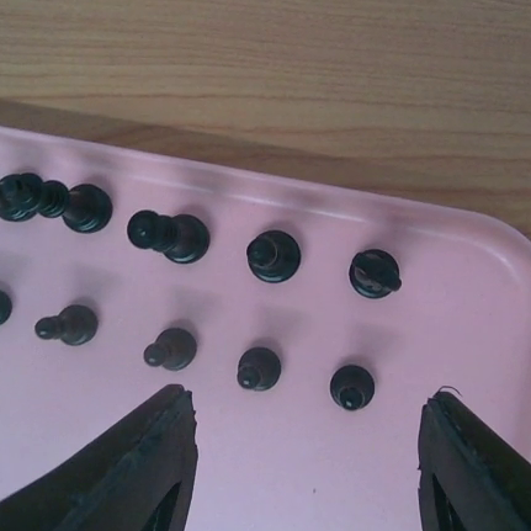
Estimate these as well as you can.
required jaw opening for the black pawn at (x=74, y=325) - 1.4 centimeters
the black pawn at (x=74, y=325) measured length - 2.1 centimeters
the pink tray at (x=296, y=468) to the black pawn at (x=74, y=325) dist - 9.7 centimeters
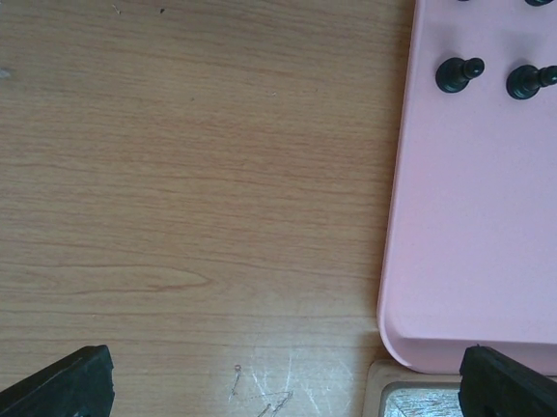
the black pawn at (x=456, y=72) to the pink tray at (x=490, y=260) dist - 9.8 centimeters
